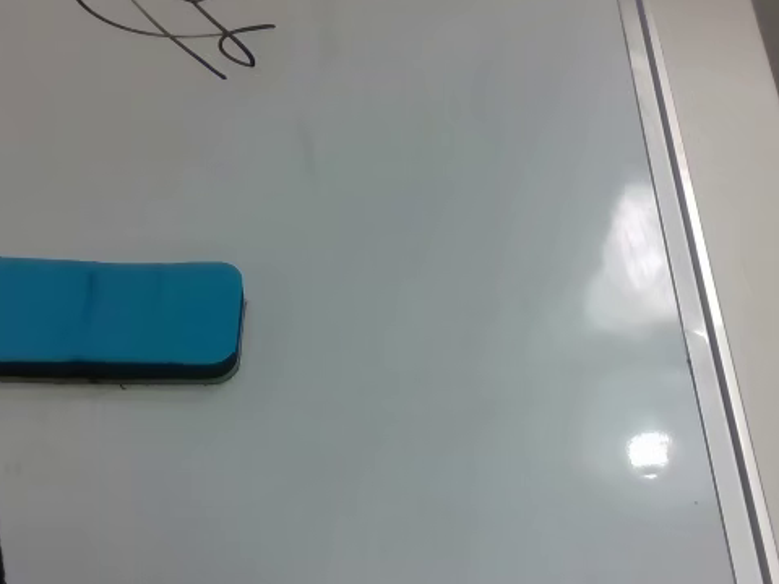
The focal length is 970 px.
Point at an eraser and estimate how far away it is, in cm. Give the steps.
Pixel: (96, 318)
Edge pixels: (94, 382), (97, 262)
Size in pixels = √((97 - 94)² + (382 - 262)²) = 120 px
Real size ≈ 4.8 cm
Distance from the camera = focal length · real size / size in pixels = 970 · 4.8 / 120 = 38.8 cm
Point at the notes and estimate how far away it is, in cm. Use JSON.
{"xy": [176, 20], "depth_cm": 50.8}
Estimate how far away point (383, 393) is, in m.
0.39
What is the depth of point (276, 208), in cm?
44.3
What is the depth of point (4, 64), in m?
0.48
